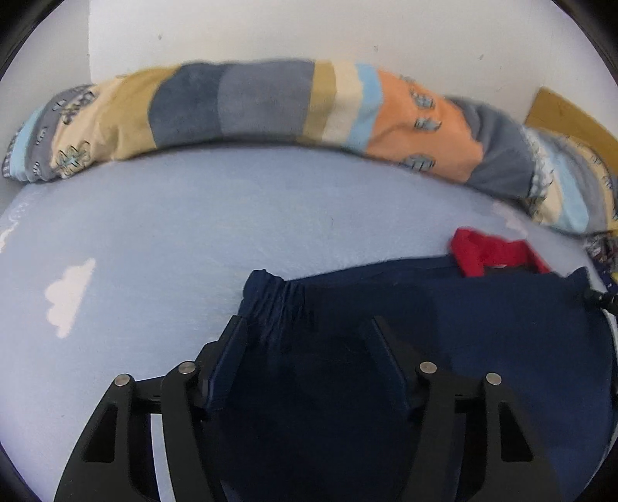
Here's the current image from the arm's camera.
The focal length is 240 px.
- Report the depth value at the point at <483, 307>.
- Estimated at 0.154 m.
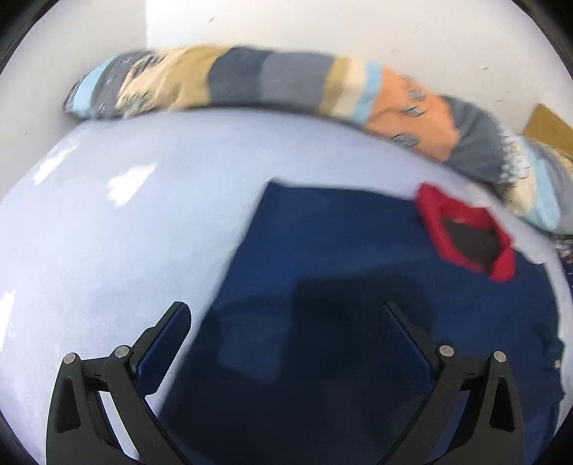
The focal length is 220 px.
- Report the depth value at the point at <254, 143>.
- Estimated at 0.292 m.
